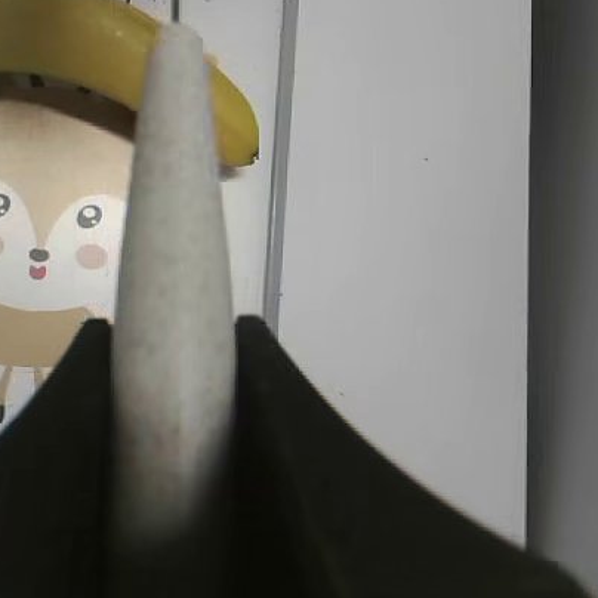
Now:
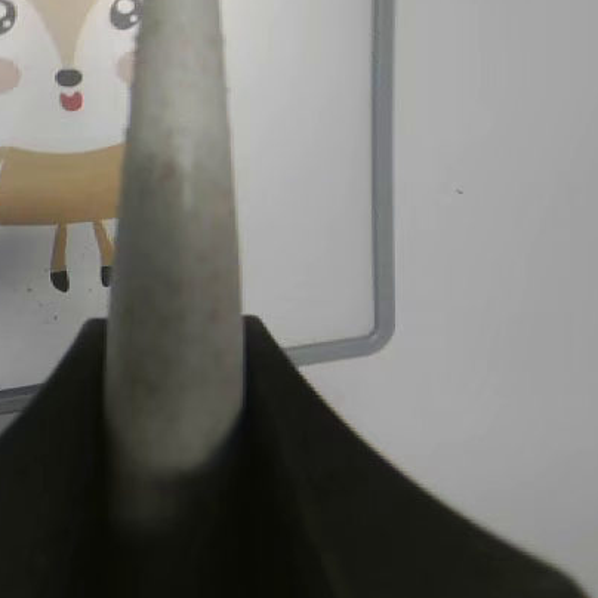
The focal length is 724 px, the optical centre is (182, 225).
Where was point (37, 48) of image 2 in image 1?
[20, 231]
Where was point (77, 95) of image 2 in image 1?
[43, 268]
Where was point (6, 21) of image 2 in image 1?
[2, 209]
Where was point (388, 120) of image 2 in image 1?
[273, 325]
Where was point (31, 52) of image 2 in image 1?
[15, 233]
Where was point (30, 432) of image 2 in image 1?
on the gripper
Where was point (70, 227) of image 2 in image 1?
[15, 369]
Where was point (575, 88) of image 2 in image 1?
[416, 324]
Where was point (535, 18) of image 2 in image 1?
[385, 269]
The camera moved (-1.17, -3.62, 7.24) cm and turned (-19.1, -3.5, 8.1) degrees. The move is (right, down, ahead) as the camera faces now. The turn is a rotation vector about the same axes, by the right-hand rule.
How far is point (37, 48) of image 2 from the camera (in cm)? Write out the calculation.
In image 1: (20, 231)
Lens distortion: small
With the camera's turn undone = (20, 231) rotated by (19.1, 3.5, -8.1) degrees = (44, 4)
Shift in y = 4 - 48 = -44 px
Pixels from centre = 4 - 225 = -221 px
Depth = (focal length * move down - pixels from centre * move ahead) / shift = (724 * (-3.62) - (-221) * 7.24) / (-44) = (-2620.88 - (-1600.04)) / (-44) = -1020.84 / (-44) = 23.2 cm
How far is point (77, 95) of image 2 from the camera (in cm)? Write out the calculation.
In image 1: (43, 268)
Lens distortion: small
With the camera's turn undone = (43, 268) rotated by (19.1, 3.5, -8.1) degrees = (75, 40)
Shift in y = 40 - 95 = -55 px
Pixels from centre = 40 - 225 = -185 px
Depth = (focal length * move down - pixels from centre * move ahead) / shift = (724 * (-3.62) - (-185) * 7.24) / (-55) = (-2620.88 - (-1339.4)) / (-55) = -1281.48 / (-55) = 23.3 cm
